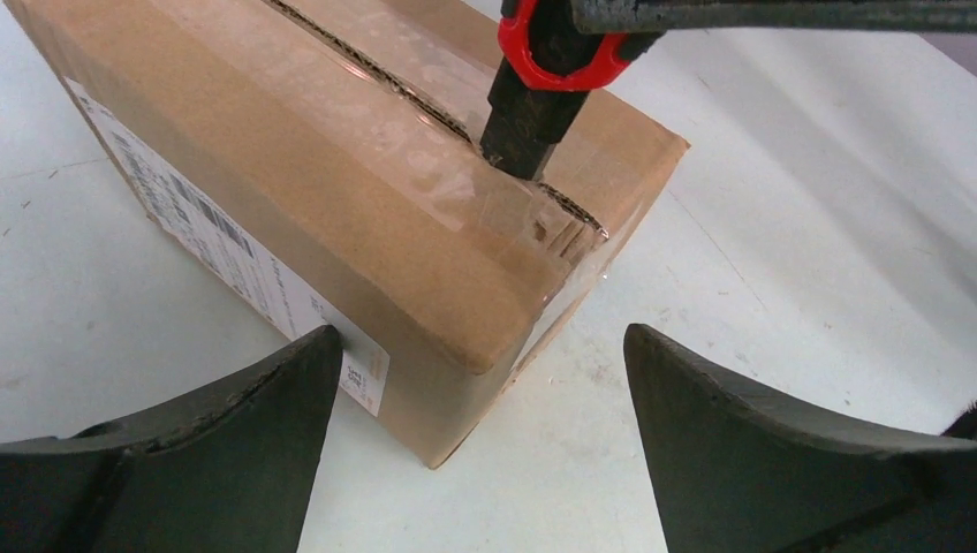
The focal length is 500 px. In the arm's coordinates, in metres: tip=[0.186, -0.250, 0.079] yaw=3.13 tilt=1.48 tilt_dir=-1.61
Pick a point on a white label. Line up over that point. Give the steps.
White label: pixel (279, 294)
Going straight down, the gripper lands at: (483, 336)
Gap right in the image ~ -0.063 m
Gap up in the image ~ 0.013 m
Image right, in the arm's axes = (cos(yaw), sin(yaw)) = (cos(3.13), sin(3.13)) = (-1.000, 0.012)
Image up, in the arm's axes = (-sin(yaw), cos(yaw)) = (-0.012, -1.000)
Move = gap right * image right + gap up * image up = -0.063 * (-1.000, 0.012) + 0.013 * (-0.012, -1.000) = (0.063, -0.014) m
New position = tip + move = (0.186, -0.250) + (0.063, -0.014) = (0.249, -0.264) m
Length of the move = sqrt(0.063**2 + (-0.014)**2) = 0.065 m
Lined up to begin with (within 0.02 m)? 0.065 >= 0.02, so no
